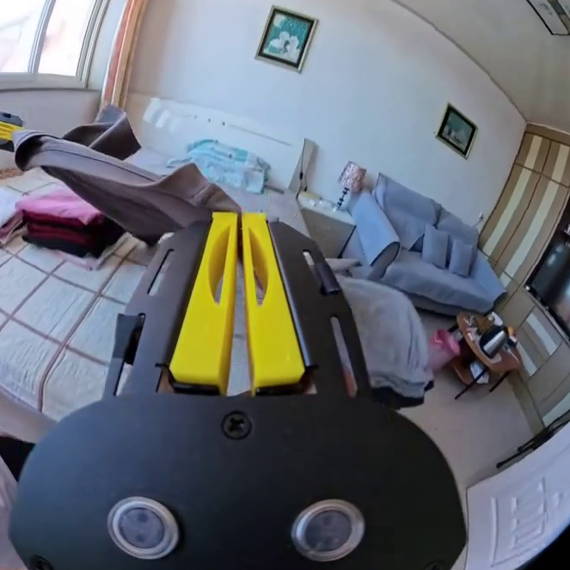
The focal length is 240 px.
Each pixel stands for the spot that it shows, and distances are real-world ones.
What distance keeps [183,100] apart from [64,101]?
1.181m

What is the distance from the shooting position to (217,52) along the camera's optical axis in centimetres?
154.2

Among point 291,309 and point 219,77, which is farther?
point 219,77

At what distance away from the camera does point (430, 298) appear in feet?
8.248

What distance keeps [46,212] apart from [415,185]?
3.362m

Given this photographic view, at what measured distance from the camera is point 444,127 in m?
2.207

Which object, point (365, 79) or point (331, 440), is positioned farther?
point (365, 79)

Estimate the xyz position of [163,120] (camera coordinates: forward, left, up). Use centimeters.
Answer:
(184.5, 119.2, 164.7)

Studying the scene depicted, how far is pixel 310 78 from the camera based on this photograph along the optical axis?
1.829 meters

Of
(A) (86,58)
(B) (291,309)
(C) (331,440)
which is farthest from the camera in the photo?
(A) (86,58)

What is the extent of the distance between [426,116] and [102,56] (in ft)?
11.653

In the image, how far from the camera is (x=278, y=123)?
2.073 m

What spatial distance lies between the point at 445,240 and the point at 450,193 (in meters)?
0.665

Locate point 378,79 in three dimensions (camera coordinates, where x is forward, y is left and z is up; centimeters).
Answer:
(186.7, -110.9, 206.4)

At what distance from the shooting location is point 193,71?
161.9 cm

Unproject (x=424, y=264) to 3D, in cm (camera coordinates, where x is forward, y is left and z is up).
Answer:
(253.6, -158.8, 17.9)

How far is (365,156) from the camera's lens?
7.795ft

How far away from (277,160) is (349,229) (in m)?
1.034

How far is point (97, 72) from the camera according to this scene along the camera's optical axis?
1198 mm

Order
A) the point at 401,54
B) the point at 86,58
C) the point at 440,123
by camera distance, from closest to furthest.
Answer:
the point at 86,58 → the point at 401,54 → the point at 440,123

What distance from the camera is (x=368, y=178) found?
2.513 m

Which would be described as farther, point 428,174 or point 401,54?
point 428,174

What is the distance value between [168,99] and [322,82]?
1.605 meters
